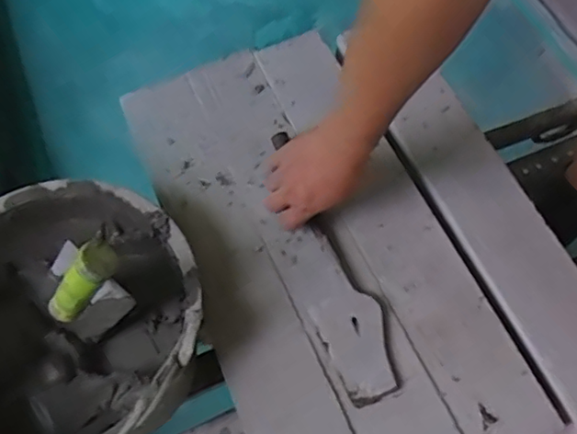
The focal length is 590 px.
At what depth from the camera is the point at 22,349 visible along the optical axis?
0.695 metres

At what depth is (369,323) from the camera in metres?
0.631

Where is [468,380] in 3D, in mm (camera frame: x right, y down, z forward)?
(187, 170, 610)

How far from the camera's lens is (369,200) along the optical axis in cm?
71.0

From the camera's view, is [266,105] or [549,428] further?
[266,105]

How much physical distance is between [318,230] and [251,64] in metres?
0.276

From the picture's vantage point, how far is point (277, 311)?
0.650 m

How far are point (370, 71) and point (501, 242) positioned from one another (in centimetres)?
30.3

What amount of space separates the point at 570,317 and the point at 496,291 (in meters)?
0.080

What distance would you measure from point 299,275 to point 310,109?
23.5 centimetres

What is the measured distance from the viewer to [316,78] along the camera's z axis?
0.799m

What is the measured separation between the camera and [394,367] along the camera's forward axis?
614 mm

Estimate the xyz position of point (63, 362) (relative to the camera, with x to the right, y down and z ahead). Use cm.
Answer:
(-25.6, 16.6, 66.8)

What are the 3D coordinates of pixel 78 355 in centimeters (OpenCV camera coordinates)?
(-24.4, 16.1, 68.1)

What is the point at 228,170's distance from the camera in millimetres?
746

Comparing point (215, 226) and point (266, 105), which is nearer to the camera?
point (215, 226)

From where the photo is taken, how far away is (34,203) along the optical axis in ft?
2.229

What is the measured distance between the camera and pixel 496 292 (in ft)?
2.140

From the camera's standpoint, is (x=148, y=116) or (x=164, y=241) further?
(x=148, y=116)

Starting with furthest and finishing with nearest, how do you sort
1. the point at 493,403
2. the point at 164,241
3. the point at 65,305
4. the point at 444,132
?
the point at 444,132
the point at 164,241
the point at 493,403
the point at 65,305

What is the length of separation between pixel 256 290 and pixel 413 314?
0.579 ft

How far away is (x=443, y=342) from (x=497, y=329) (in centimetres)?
6.2

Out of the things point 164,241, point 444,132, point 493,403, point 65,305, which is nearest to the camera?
point 65,305
